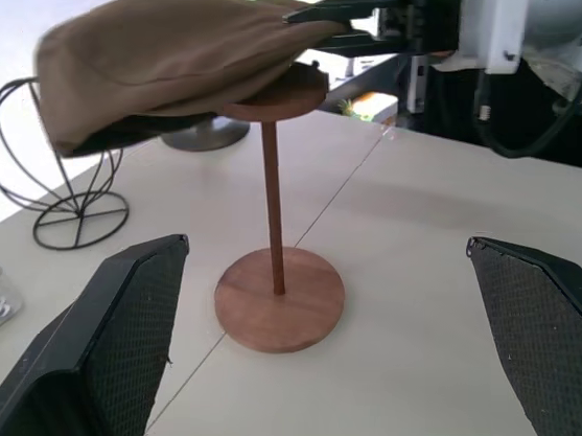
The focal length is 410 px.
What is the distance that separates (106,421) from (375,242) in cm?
47.3

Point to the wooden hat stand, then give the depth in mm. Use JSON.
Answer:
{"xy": [273, 201], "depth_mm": 356}

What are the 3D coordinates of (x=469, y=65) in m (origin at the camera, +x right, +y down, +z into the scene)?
(0.119, -0.102, 0.273)

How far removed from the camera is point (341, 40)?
282mm

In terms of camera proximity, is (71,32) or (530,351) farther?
(71,32)

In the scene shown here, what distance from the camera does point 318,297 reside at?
44.3cm

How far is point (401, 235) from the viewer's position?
52.4cm

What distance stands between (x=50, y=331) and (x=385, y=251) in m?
0.466

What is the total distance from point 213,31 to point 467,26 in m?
0.169

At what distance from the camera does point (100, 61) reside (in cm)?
27.8

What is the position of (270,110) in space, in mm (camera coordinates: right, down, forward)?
(-14, -70, 268)

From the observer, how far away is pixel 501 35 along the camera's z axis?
0.241 meters

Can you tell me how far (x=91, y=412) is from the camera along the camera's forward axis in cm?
6.1

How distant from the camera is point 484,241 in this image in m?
0.098

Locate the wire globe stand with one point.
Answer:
(33,164)

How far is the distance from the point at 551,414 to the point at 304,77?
0.266 m

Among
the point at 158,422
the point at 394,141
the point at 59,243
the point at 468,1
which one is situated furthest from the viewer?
the point at 394,141

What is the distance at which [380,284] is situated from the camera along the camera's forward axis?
464 millimetres

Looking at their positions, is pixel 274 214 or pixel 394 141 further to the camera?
pixel 394 141
